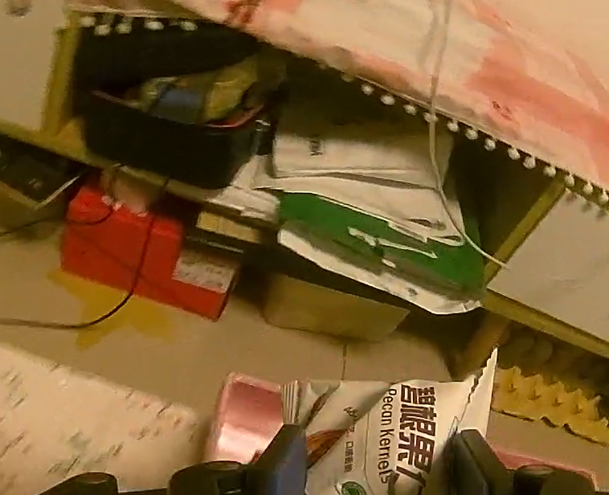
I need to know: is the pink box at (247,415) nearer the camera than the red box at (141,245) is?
yes
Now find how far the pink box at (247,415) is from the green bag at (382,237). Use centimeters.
Around 36.1 centimeters.
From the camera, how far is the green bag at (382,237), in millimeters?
The depth is 646 millimeters.
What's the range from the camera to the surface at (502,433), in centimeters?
It's about 85.0 centimeters away.
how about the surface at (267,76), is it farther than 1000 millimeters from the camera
no
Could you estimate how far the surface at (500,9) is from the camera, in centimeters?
It's 73.0 centimeters away.
